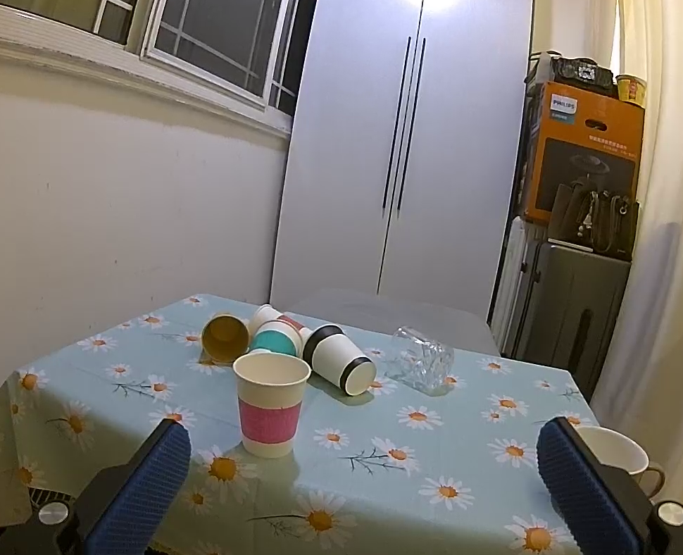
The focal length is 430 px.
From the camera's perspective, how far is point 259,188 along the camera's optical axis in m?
1.794

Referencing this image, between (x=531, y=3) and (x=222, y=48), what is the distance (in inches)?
53.18

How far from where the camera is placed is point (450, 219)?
1794 mm

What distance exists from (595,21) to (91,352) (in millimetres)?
2284

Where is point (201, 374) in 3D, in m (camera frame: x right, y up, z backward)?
(-0.192, -0.129, -0.556)

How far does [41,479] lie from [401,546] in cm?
46.8

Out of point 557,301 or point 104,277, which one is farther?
point 557,301

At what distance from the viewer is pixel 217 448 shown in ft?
1.313

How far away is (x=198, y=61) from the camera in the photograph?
4.006 feet

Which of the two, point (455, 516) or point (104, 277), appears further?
point (104, 277)

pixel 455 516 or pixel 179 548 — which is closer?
pixel 455 516

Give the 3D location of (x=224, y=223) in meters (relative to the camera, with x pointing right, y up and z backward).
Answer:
(-0.438, 0.204, -1.572)

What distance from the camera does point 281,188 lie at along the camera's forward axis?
78.92 inches

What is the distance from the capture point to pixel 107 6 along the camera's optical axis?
0.789 m

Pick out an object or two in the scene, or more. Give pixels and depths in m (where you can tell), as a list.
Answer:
- black-banded cup [339, 360]: 0.562 m
- pink-banded cup [271, 403]: 0.380 m
- clear glass [422, 363]
- tan cup [225, 338]: 0.613 m
- brown mug [612, 458]
- teal-banded cup [274, 341]

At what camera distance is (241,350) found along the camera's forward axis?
0.617 metres

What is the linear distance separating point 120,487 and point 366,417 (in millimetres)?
459

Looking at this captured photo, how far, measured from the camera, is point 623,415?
3.371 feet
